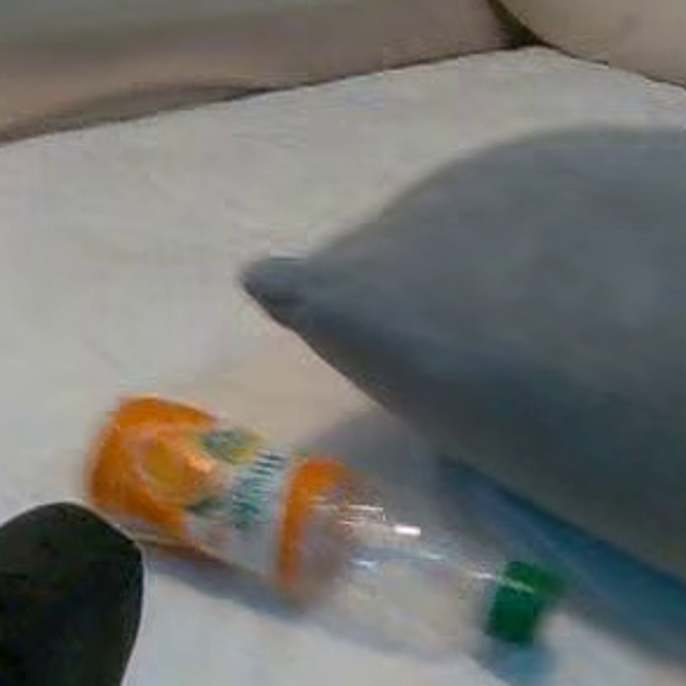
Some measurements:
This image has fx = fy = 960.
breadth of the bottle: 5.3 centimeters
longest extent of the bottle: 17.9 centimeters
